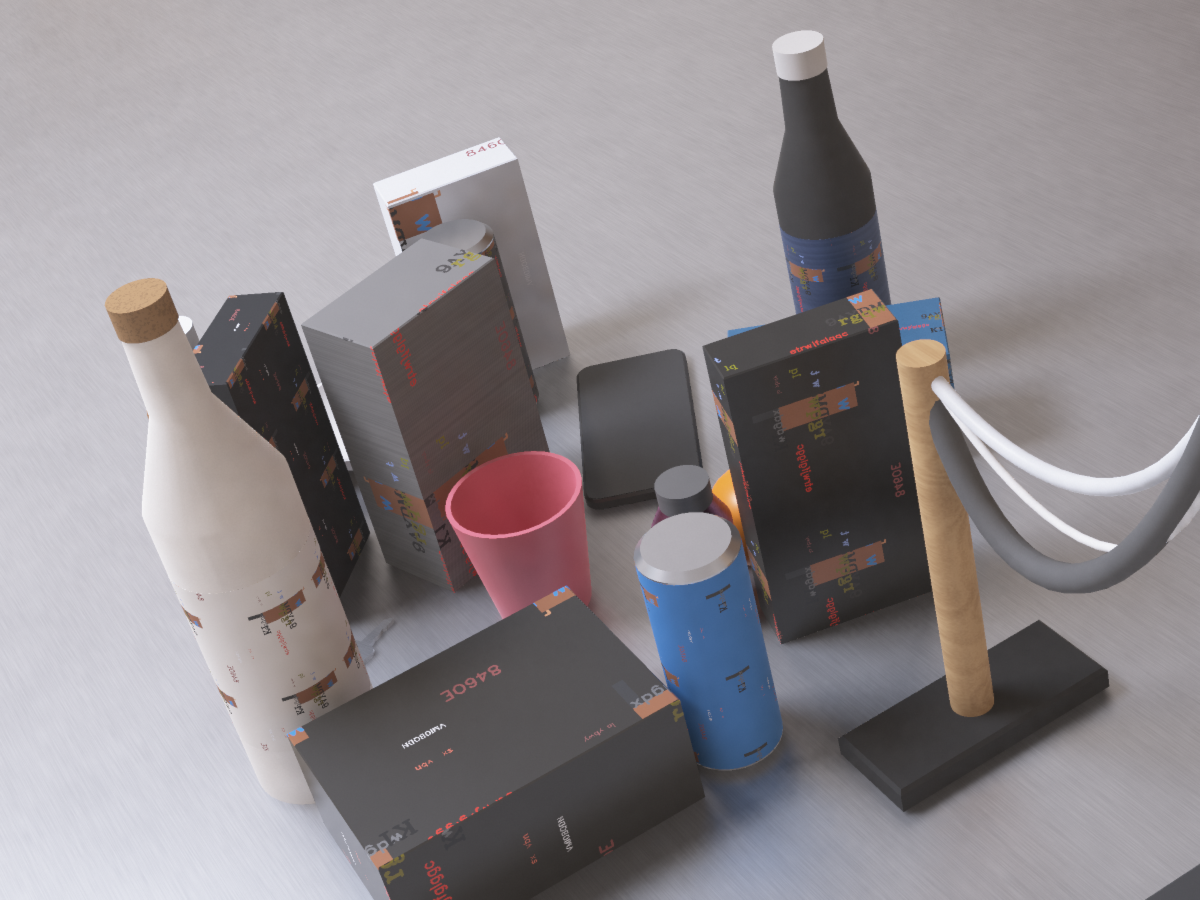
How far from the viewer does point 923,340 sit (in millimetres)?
893

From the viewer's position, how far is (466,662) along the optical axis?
1.031 metres

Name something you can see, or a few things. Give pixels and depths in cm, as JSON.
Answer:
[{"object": "can", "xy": [710, 638], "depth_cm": 96.8}]

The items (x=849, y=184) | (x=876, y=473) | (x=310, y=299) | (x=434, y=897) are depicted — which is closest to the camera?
(x=434, y=897)

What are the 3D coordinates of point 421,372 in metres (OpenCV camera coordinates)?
(-0.100, -0.044, 1.124)

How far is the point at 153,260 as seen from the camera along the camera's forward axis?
1.635 metres

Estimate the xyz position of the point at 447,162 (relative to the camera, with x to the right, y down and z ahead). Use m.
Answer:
(-0.100, -0.188, 1.307)

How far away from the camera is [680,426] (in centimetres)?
126.8

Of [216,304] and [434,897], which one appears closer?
[434,897]

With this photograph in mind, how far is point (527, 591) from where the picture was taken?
112.3 centimetres

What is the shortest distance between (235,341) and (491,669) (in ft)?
0.816

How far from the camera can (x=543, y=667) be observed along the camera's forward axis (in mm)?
1015

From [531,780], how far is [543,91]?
0.914 metres

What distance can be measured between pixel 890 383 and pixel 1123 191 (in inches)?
18.06

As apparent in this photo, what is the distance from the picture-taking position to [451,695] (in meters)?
1.013

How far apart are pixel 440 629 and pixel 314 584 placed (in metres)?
0.166

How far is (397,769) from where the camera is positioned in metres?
0.977

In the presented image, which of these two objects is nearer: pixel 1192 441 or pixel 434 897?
pixel 1192 441
